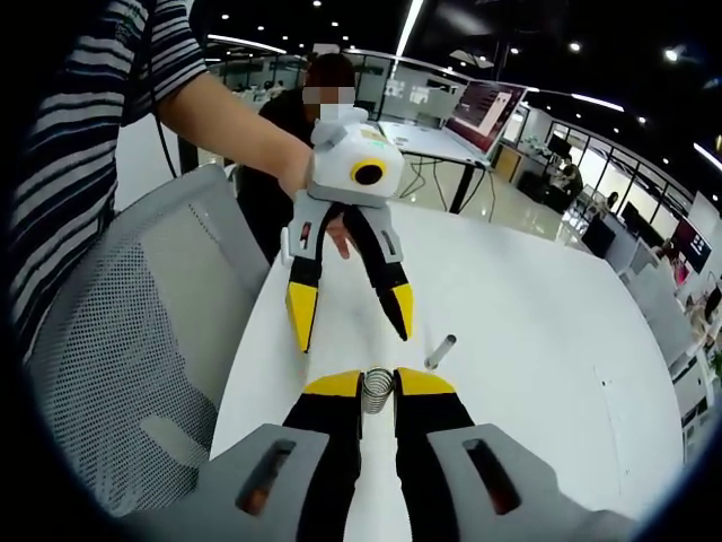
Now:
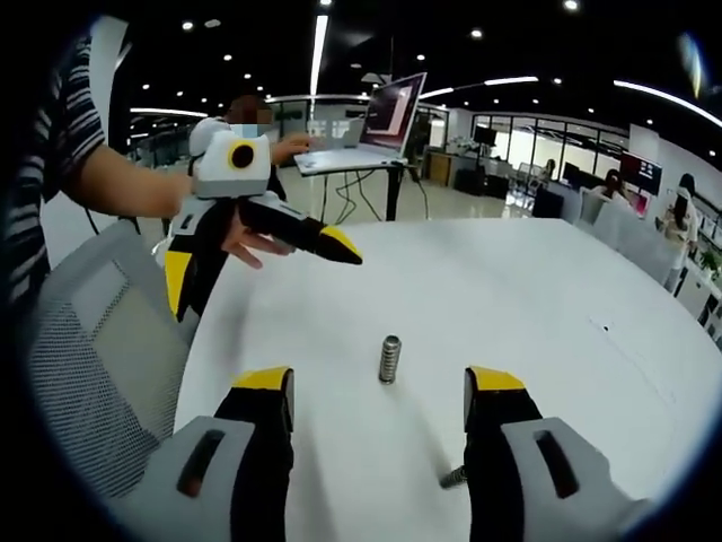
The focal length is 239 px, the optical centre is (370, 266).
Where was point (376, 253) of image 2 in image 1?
[440, 246]
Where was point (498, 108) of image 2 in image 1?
[578, 123]
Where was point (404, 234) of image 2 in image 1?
[468, 233]
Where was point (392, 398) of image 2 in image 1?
hidden
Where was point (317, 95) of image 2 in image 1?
[402, 57]
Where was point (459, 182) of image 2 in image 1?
[523, 183]
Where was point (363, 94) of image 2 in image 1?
[449, 68]
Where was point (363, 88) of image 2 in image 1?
[450, 63]
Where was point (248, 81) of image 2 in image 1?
[335, 29]
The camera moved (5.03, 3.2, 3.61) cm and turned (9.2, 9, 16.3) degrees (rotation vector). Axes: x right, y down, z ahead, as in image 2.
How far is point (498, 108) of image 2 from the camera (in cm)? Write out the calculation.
In image 1: (578, 123)
Lens distortion: too large to triangulate
Depth by eye ≈ 439.8 cm
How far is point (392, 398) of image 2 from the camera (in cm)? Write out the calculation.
In image 1: hidden, so can't triangulate
Depth by eye ≈ 19.5 cm
